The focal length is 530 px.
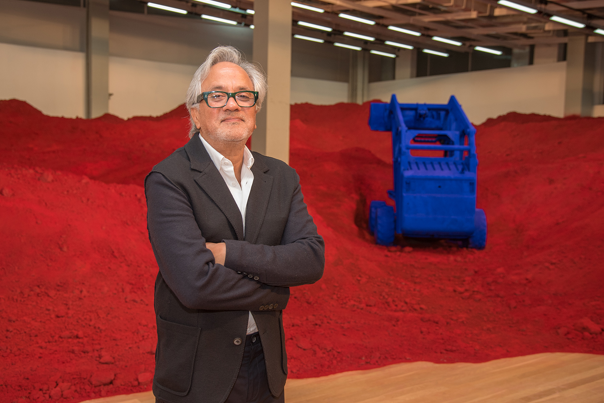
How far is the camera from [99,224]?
5.99 m

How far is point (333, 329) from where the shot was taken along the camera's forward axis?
5264 mm

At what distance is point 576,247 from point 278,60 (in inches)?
207

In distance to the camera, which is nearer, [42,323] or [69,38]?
[42,323]

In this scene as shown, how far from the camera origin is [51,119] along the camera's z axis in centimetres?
1376

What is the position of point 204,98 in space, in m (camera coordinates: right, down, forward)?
(-0.35, -0.37, 1.90)

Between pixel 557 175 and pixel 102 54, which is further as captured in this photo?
pixel 102 54

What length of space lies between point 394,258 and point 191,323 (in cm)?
659

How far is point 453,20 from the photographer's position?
14857 millimetres

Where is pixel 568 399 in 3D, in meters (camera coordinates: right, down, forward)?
(1.81, 1.34, 3.61)

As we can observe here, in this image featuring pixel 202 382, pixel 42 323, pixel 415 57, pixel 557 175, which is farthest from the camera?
pixel 415 57

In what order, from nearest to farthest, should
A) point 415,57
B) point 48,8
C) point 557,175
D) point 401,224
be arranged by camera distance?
point 401,224 < point 557,175 < point 48,8 < point 415,57

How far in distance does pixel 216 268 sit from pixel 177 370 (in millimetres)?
378

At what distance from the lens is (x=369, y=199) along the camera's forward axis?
34.3 feet

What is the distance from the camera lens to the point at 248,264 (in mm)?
1746

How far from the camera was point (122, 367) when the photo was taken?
4077mm

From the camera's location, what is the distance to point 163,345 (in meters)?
1.82

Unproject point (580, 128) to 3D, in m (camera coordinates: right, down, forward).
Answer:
(7.56, -1.97, 14.33)

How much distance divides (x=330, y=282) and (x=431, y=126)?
4304 mm

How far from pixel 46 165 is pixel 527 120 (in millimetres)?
14115

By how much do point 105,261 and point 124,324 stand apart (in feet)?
3.33

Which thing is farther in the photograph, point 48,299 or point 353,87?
point 353,87

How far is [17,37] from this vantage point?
14639mm
